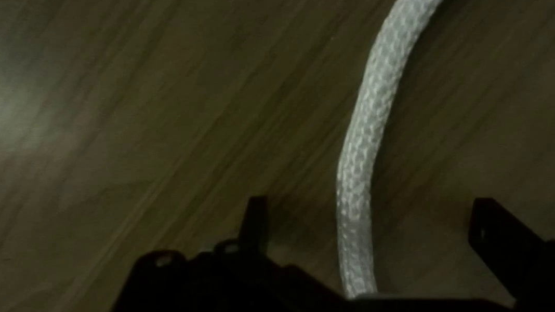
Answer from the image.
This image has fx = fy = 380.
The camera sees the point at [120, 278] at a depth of 175 mm.
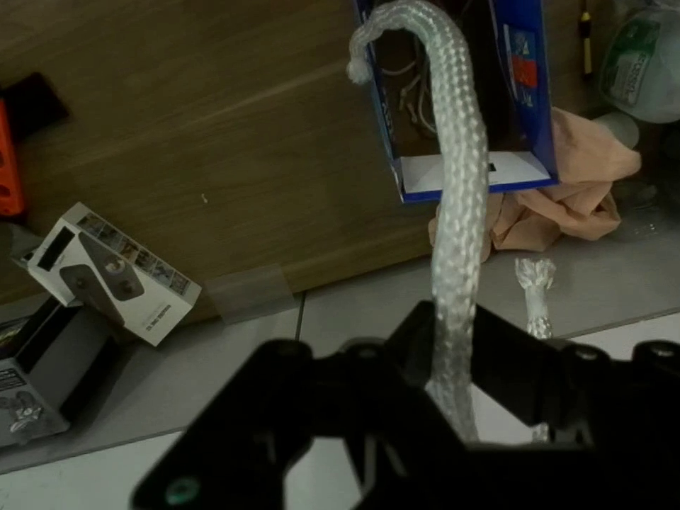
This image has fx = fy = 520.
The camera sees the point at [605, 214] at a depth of 705 mm.
